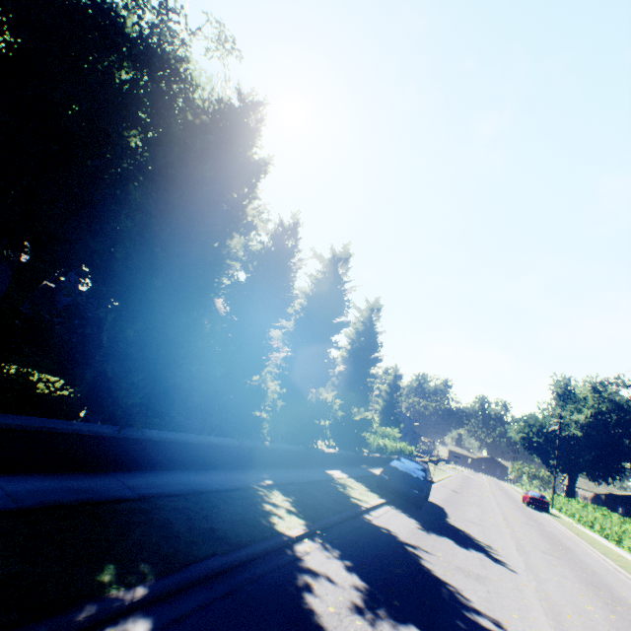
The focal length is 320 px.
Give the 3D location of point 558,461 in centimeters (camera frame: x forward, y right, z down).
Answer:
(5609, 4321, 2603)

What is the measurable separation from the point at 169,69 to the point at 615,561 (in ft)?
92.2

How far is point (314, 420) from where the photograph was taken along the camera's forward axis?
14305 millimetres

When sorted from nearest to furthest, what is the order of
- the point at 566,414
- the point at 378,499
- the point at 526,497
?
the point at 378,499, the point at 526,497, the point at 566,414

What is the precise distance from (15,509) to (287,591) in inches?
145

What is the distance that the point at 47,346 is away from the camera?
20.3 ft

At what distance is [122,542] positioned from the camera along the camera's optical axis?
13.1 ft

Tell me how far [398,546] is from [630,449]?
3023 inches

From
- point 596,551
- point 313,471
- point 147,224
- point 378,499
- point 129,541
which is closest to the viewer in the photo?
point 129,541

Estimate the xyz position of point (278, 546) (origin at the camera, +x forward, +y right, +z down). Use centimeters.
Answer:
(548, -64, 402)

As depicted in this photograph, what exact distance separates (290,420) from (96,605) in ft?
33.6

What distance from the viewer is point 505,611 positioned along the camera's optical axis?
597 cm

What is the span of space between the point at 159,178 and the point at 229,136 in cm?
251

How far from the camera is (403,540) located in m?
8.19

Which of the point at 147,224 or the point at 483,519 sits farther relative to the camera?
the point at 483,519

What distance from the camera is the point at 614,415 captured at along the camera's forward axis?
52.3 m

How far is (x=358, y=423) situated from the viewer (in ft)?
62.8

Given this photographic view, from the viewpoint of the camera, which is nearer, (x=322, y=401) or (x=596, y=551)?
(x=322, y=401)

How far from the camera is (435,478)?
27734 millimetres

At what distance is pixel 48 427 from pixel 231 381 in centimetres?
565

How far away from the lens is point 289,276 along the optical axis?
12.1 meters

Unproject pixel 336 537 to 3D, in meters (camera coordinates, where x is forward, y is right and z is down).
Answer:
(6.89, 0.46, 4.86)

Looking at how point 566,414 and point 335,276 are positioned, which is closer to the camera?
point 335,276
